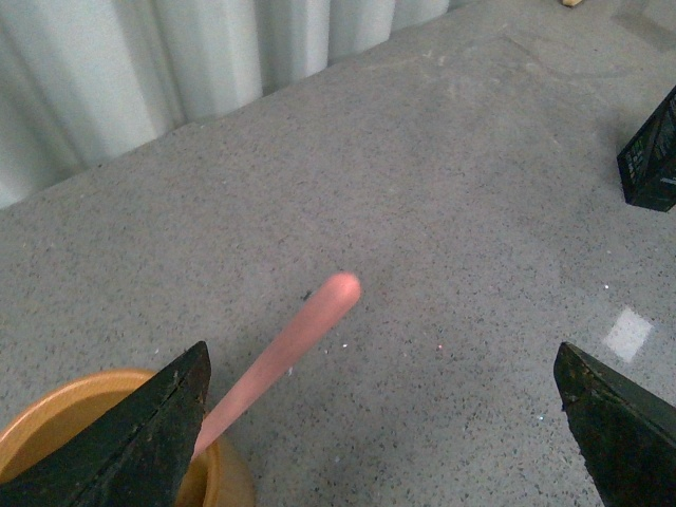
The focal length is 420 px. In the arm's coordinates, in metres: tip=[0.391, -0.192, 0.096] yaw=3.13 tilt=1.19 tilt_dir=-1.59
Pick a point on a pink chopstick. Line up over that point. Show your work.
Pink chopstick: pixel (286, 354)
Spot straight below the gripper: (343, 495)
Gap right in the image ~ -0.022 m
Gap up in the image ~ 0.005 m
Image right, in the arm's axes = (cos(yaw), sin(yaw)) = (cos(3.13), sin(3.13)) = (-1.000, 0.012)
Image up, in the arm's axes = (-sin(yaw), cos(yaw)) = (-0.012, -1.000)
Move = gap right * image right + gap up * image up = -0.022 * (-1.000, 0.012) + 0.005 * (-0.012, -1.000) = (0.022, -0.005) m
New position = tip + move = (0.391, -0.192) + (0.022, -0.005) = (0.413, -0.197) m
Distance to move = sqrt(0.022**2 + (-0.005)**2) = 0.023 m
Lined up before moving (within 0.02 m)? 0.023 >= 0.02, so no
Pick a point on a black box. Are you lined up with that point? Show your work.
Black box: pixel (650, 158)
Spot straight below the gripper: (343, 495)
Gap right in the image ~ 0.295 m
Gap up in the image ~ 0.282 m
Image right, in the arm's axes = (cos(yaw), sin(yaw)) = (cos(3.13), sin(3.13)) = (-1.000, 0.012)
Image up, in the arm's axes = (-sin(yaw), cos(yaw)) = (-0.012, -1.000)
Move = gap right * image right + gap up * image up = 0.295 * (-1.000, 0.012) + 0.282 * (-0.012, -1.000) = (-0.298, -0.278) m
New position = tip + move = (0.391, -0.192) + (-0.298, -0.278) = (0.093, -0.470) m
Distance to move = sqrt((-0.298)**2 + (-0.278)**2) = 0.408 m
Lined up (within 0.02 m)? 0.408 >= 0.02, so no
